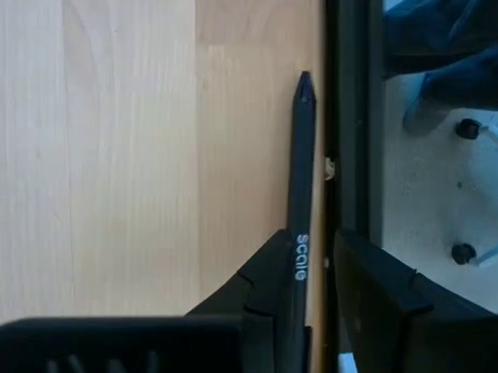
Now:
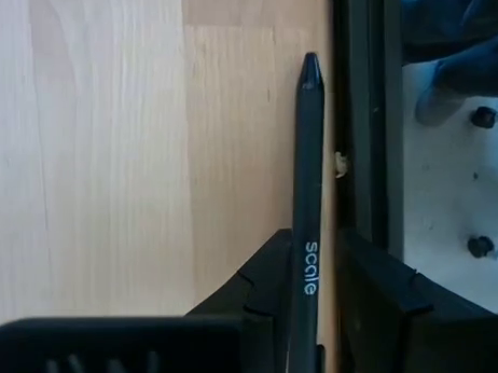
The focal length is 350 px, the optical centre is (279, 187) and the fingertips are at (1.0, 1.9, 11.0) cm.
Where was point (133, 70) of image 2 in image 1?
[150, 83]
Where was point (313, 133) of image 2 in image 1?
[306, 141]
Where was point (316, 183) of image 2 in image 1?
[308, 186]
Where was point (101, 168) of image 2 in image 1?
[120, 168]
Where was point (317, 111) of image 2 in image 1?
[310, 123]
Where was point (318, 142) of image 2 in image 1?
[310, 150]
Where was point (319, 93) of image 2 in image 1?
[312, 107]
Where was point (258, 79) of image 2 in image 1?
[259, 93]
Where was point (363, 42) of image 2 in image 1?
[351, 61]
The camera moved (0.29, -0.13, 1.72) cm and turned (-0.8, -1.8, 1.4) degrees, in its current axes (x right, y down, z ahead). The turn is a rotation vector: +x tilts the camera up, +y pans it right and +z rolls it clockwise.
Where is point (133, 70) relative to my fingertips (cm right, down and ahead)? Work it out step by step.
Same point in image 1: (150, 83)
Lens distortion: small
With the camera's turn undone = (150, 83) rotated by (0.8, 1.8, -1.4) degrees = (159, 82)
Shift in x = 159 − 133 = 26 px
Pixels from centre = 159 − 279 = -120 px
Depth = (focal length × move right − pixels from centre × move ahead) ÷ shift = (350 × 0.29 − (-120) × 1.72) ÷ 26 = (101.5 − (-206.4)) ÷ 26 = 307.9 ÷ 26 = 11.8 cm
Right of the camera = (x − centre x) × depth ÷ focal length = (133 − 279) × 11.8 ÷ 350 = -4.9 cm
Down from the camera = (y − centre y) × depth ÷ focal length = (70 − 187) × 11.8 ÷ 350 = -3.9 cm
Offset = (right, down, depth) − fingertips = (-4.9, -3.9, 11.8) − (1.0, 1.9, 11.0) = (-5.9, -5.8, 0.8) cm
Between the fingers? no
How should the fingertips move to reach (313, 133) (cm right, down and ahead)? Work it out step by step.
Same point in image 1: (306, 141)
Lens distortion: small
With the camera's turn undone = (306, 141) rotated by (0.8, 1.8, -1.4) degrees = (316, 135)
Shift in x = 316 − 313 = 3 px, too small to triangulate
Depth ≈ 11.8 cm
Right of the camera = (x − centre x) × depth ÷ focal length = (313 − 279) × 11.8 ÷ 350 = 1.1 cm
Down from the camera = (y − centre y) × depth ÷ focal length = (133 − 187) × 11.8 ÷ 350 = -1.8 cm
Offset = (right, down, depth) − fingertips = (1.1, -1.8, 11.8) − (1.0, 1.9, 11.0) = (0.1, -3.7, 0.8) cm
Between the fingers? no
